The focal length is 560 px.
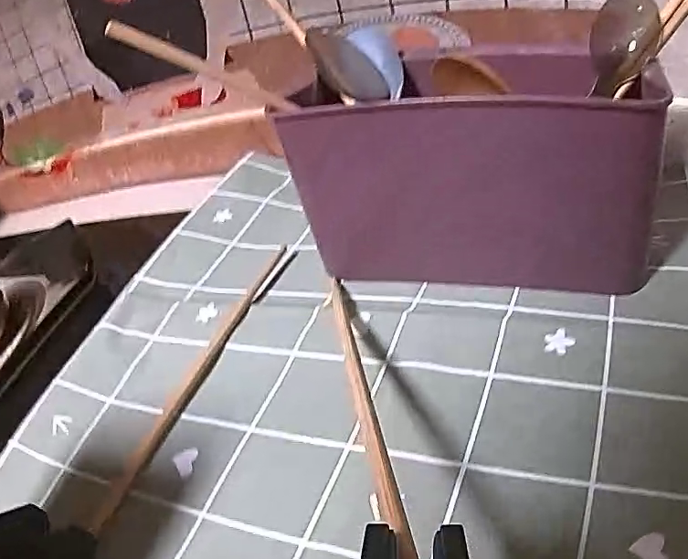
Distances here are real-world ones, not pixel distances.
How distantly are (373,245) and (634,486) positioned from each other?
0.588 feet

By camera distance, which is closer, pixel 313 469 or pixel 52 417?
pixel 313 469

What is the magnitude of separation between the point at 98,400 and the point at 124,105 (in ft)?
1.14

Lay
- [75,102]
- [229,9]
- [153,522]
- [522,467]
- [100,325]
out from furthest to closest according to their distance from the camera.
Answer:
[75,102] > [229,9] > [100,325] > [153,522] > [522,467]

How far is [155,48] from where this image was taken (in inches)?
9.77

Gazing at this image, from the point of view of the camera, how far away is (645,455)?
0.18m

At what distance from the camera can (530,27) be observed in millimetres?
346

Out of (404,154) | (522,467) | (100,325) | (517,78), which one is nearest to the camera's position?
(522,467)

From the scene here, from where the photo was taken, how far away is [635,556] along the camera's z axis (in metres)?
0.15

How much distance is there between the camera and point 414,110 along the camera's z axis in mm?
241

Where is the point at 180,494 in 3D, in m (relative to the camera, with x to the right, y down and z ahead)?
(-0.073, 0.090, 0.225)

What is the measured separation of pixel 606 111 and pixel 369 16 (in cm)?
23.7

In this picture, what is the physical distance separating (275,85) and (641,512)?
41.1 centimetres

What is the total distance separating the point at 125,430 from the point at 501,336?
0.19 metres

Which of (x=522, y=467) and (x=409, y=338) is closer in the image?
(x=522, y=467)

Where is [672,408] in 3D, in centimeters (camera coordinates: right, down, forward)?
(13.3, 4.8, 19.6)

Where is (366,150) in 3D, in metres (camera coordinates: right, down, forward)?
(0.010, -0.062, 0.264)

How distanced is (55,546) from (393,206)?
0.707ft

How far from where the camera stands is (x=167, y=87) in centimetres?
49.5

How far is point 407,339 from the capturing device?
266mm

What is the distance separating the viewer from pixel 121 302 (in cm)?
35.9

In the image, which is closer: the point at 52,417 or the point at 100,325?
the point at 52,417

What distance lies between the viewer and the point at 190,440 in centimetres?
25.2
